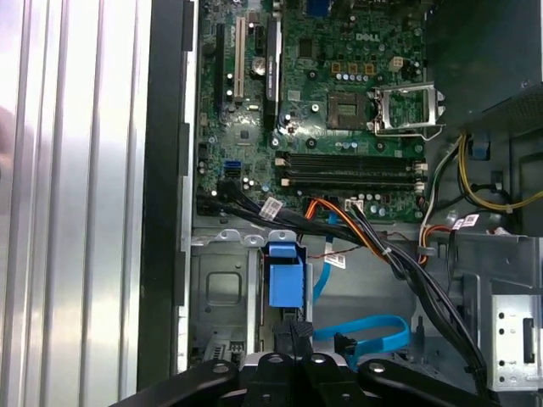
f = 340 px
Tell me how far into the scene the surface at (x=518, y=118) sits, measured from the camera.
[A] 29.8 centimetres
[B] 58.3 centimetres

A

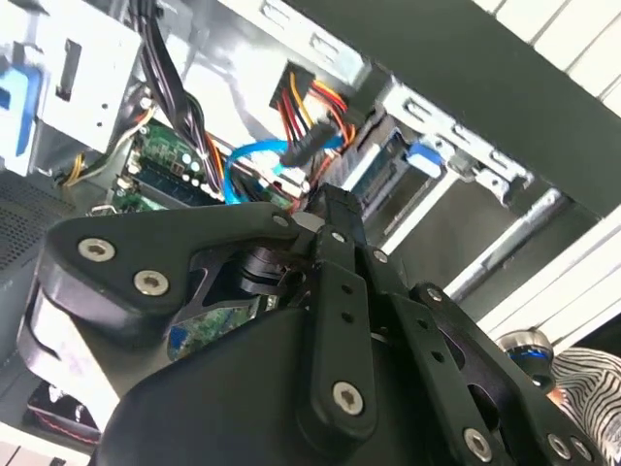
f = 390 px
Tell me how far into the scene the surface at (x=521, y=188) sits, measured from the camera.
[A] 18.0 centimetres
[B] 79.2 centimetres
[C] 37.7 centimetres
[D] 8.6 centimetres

A

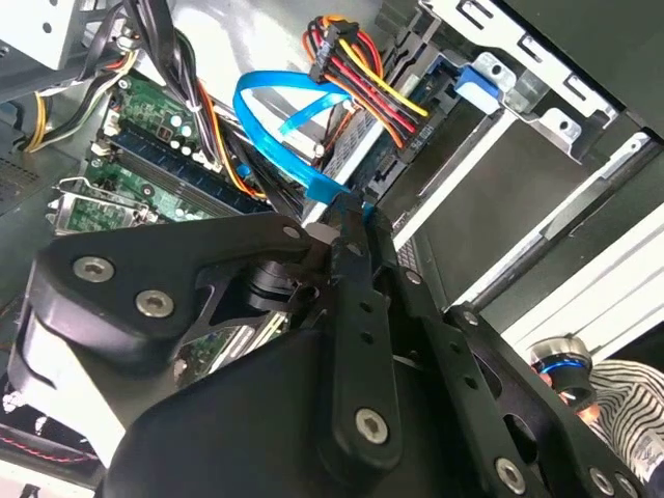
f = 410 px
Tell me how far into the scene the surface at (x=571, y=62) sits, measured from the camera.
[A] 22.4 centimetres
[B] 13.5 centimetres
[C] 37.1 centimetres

B

